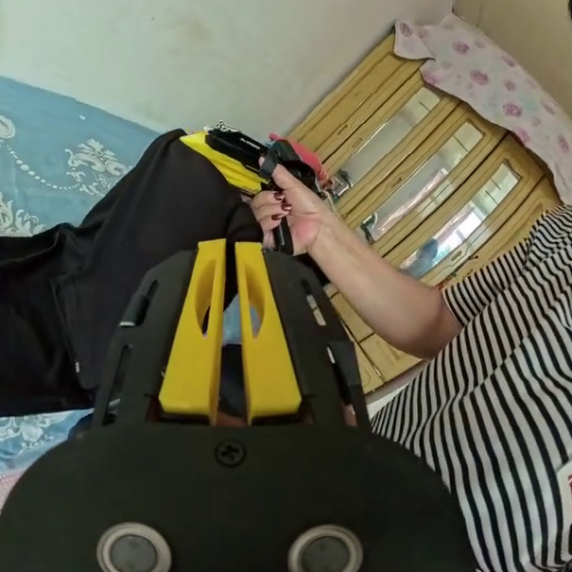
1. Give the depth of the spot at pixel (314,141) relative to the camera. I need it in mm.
1653 mm
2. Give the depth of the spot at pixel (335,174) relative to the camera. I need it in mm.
1657 mm
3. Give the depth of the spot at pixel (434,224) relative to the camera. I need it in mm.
1549 mm
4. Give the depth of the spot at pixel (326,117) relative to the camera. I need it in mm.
1607 mm
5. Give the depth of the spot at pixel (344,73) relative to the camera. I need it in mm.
1508 mm
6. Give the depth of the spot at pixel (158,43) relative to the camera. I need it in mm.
652 mm
